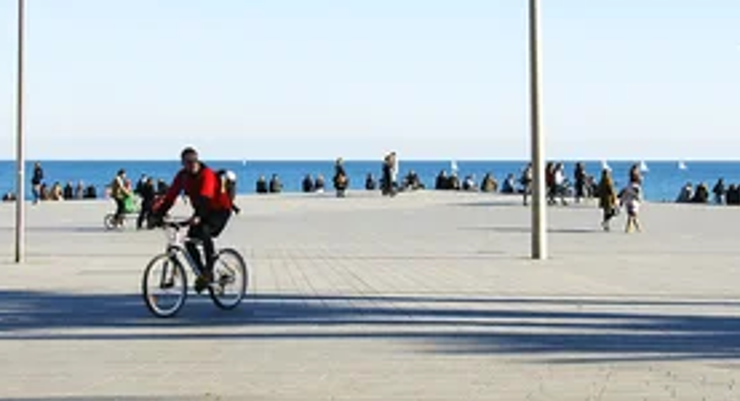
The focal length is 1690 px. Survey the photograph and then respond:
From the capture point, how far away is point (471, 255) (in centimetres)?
2603

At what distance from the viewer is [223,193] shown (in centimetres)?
1611

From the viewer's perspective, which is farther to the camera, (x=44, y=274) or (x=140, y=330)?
(x=44, y=274)

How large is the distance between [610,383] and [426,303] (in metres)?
6.31

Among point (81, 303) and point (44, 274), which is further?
point (44, 274)

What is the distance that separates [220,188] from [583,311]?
361cm

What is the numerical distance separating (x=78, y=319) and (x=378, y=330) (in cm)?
308

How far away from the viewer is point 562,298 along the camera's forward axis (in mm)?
17467

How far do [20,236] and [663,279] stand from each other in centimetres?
950

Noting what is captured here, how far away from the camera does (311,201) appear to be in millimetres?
58982

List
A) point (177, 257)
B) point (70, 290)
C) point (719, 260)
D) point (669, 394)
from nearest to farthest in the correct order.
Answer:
point (669, 394), point (177, 257), point (70, 290), point (719, 260)

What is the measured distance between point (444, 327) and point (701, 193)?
165 feet

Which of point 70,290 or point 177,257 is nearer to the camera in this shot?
point 177,257

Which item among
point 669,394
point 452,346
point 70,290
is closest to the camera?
point 669,394

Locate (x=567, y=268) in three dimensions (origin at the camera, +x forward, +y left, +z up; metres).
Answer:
(22.69, -2.64, -0.91)

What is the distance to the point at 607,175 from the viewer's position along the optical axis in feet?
125

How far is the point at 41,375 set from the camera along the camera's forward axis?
37.1 feet

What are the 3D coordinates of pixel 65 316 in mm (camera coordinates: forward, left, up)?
(15841, 2847, -1086)

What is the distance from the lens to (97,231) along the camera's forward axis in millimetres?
37907

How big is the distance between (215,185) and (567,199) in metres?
48.3

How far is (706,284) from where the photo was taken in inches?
774

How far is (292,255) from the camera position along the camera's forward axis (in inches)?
1048

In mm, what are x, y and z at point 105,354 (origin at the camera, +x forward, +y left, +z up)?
(12619, 1968, -1143)
